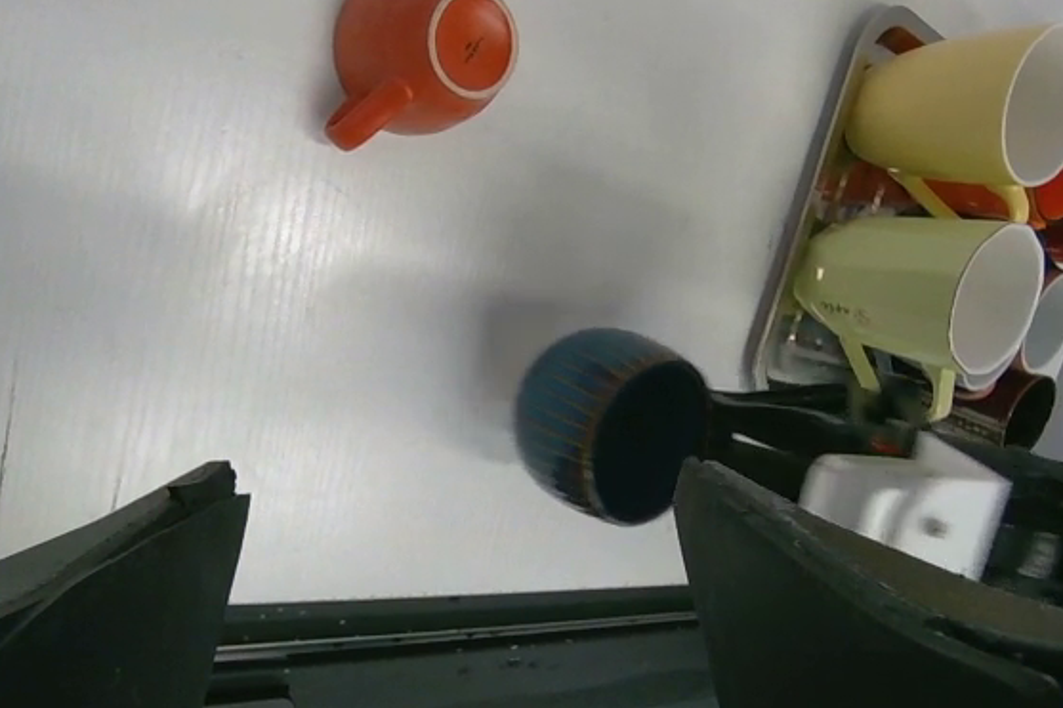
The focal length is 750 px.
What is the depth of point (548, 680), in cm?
47.4
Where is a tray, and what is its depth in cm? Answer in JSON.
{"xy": [792, 348], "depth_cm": 49.7}
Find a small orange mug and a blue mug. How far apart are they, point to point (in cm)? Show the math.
Small orange mug: at (422, 41), depth ≈ 25.8 cm
Blue mug: at (609, 405), depth ≈ 30.0 cm
Gap across the image ≈ 14.6 cm
Depth gap = 30.0 − 25.8 = 4.2 cm
Total distance = √(gap across the image² + depth gap²) = √(14.6² + 4.2²) = 15.2 cm
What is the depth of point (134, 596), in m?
0.101
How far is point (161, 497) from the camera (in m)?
0.118
